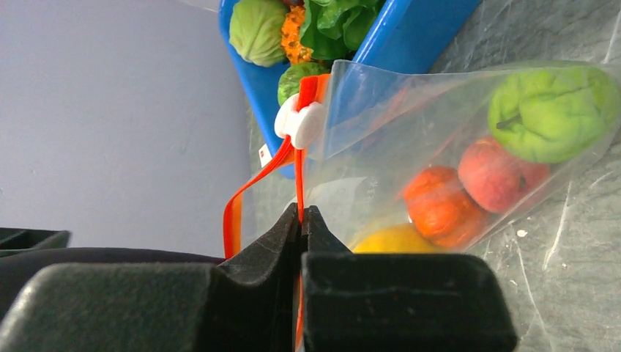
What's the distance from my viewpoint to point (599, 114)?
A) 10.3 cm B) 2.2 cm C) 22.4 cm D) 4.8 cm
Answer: C
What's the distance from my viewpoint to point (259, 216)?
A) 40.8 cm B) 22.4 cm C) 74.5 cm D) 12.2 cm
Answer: C
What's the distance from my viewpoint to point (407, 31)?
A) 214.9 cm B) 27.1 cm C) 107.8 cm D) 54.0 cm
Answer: B
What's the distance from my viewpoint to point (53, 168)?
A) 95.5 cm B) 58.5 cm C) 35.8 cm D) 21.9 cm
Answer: B
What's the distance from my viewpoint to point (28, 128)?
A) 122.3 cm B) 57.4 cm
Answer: B
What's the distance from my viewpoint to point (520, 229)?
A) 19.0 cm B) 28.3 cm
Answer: B
